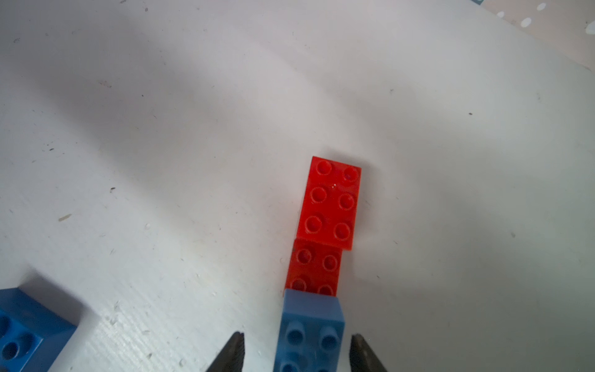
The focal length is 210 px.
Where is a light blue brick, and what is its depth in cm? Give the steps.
Position in the image: (310, 331)
Endpoints: (279, 330), (341, 339)
Size in pixels = √((341 - 279)² + (339 - 330)²) = 63 px
Actual size ≈ 3.0 cm
Depth = focal length · actual size / size in pixels = 210 · 3.0 / 63 = 10.0 cm
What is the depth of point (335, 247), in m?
0.119
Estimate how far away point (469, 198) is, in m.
0.172
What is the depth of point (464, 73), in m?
0.213
